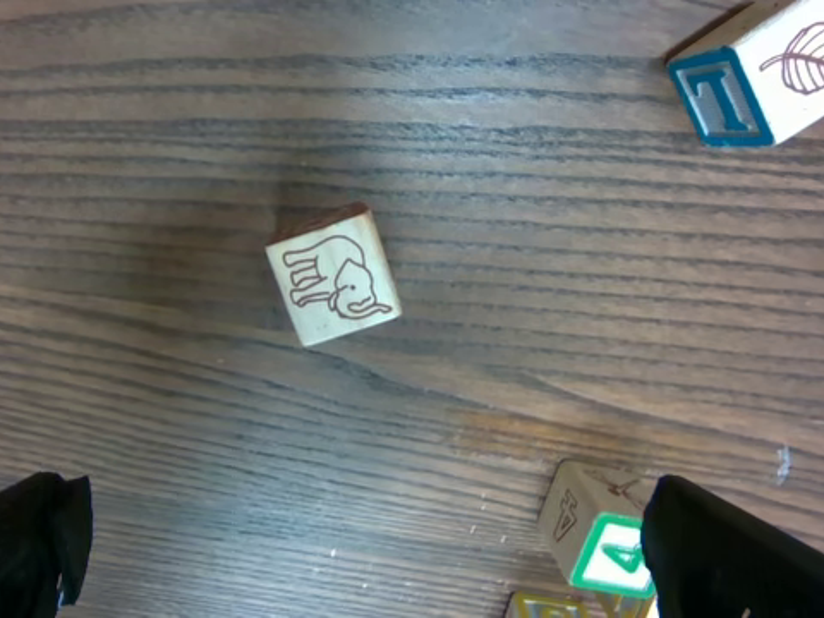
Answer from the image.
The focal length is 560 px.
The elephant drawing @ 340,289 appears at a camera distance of 151 mm.
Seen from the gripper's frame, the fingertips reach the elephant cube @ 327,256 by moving 4 mm left, 20 mm up and 69 mm forward.
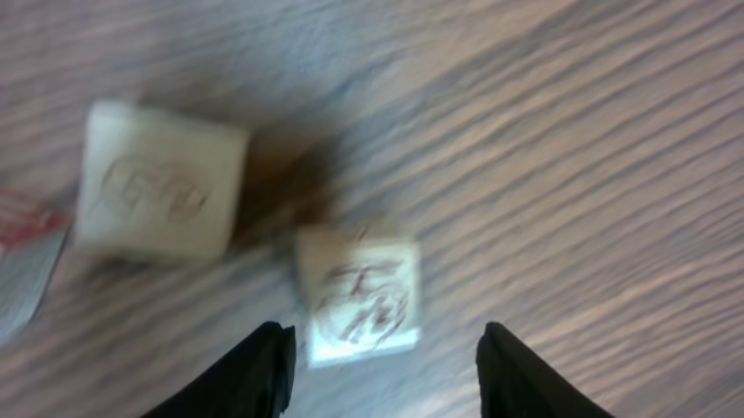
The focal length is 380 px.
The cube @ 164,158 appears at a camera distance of 80 mm.
